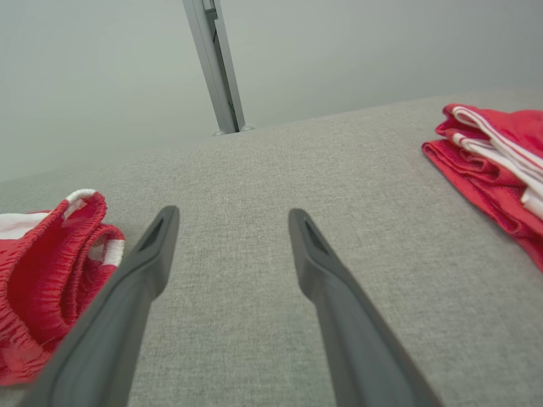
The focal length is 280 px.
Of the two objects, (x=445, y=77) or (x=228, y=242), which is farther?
(x=445, y=77)

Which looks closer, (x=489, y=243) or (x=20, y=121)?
(x=489, y=243)

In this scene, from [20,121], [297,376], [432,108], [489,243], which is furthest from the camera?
[20,121]

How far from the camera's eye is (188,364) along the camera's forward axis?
5.35 inches

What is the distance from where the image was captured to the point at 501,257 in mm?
164

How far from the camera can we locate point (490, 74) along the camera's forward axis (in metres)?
0.579

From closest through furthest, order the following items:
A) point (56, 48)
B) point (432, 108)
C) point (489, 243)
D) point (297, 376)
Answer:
point (297, 376)
point (489, 243)
point (432, 108)
point (56, 48)

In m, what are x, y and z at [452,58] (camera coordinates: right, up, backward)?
(0.345, 0.278, -0.562)

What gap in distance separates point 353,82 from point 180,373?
1.983 ft

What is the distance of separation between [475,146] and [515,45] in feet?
1.721

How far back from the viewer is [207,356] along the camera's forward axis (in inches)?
5.43

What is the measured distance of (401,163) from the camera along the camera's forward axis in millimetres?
243

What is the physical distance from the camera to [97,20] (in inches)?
19.42

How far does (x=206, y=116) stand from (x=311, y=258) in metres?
0.610

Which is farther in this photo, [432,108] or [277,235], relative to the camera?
[432,108]

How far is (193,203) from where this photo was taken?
0.237 metres

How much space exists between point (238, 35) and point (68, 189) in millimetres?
423

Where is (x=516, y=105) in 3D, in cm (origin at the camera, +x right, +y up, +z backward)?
(25.6, 10.3, -31.2)

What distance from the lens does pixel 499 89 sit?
359mm

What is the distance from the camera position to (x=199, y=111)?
2.034 feet

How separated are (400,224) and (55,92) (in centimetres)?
73.9

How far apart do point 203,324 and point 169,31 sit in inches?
22.55

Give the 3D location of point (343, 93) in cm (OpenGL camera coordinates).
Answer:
(15.0, 23.3, -60.5)
